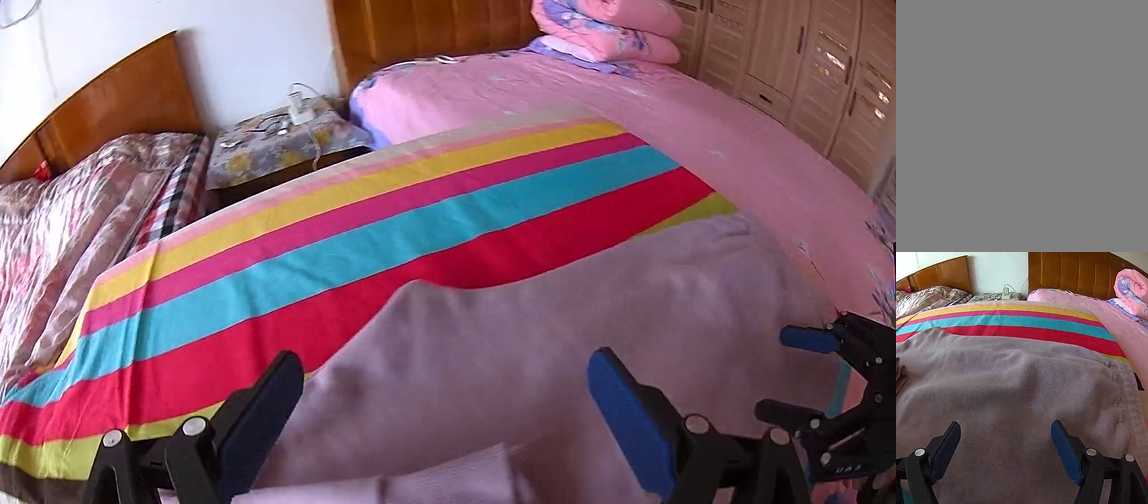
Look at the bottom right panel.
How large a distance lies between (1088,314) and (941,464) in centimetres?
50.9

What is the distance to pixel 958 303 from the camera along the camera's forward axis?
41.85 inches

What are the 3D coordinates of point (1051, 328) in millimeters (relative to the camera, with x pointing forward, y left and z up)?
(309, -69, 112)

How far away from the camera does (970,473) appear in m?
0.10

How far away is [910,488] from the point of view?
33 mm

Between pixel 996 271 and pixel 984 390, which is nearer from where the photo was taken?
pixel 984 390

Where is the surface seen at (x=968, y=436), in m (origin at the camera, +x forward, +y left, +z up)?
(0.121, 0.050, -0.055)

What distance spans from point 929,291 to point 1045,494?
168.0 cm

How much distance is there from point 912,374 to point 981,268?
1.51m

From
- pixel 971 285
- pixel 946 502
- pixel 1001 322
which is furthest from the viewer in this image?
pixel 971 285

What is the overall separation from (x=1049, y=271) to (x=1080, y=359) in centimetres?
128.6

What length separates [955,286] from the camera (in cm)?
122.6

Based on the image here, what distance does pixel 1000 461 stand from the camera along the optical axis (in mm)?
107

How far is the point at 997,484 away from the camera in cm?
9.2

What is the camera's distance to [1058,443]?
0.10 m

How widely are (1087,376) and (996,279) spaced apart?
1.54 metres

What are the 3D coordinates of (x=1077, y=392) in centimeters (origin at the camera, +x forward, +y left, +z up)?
(14.8, -6.1, -1.5)

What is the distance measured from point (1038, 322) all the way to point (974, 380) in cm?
23.0

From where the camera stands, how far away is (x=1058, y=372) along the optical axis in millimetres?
167

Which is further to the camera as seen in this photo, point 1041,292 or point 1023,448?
point 1041,292

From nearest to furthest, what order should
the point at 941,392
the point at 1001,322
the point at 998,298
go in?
the point at 941,392 < the point at 1001,322 < the point at 998,298

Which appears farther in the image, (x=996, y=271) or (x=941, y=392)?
(x=996, y=271)

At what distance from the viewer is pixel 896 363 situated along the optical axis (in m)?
0.17
